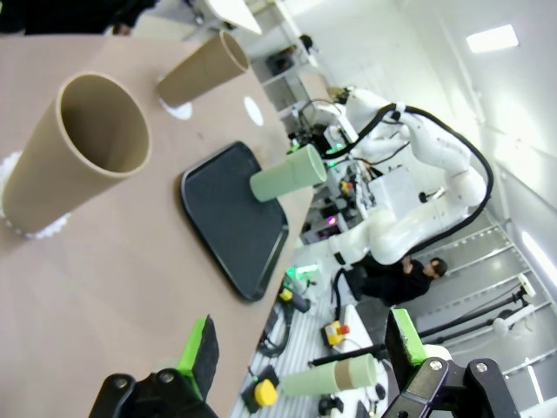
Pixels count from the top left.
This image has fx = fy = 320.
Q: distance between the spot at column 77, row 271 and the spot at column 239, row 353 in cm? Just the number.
29
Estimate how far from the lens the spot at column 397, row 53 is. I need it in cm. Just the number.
429
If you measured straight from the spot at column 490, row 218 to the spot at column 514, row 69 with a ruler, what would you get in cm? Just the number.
248
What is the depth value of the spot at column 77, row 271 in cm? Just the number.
29
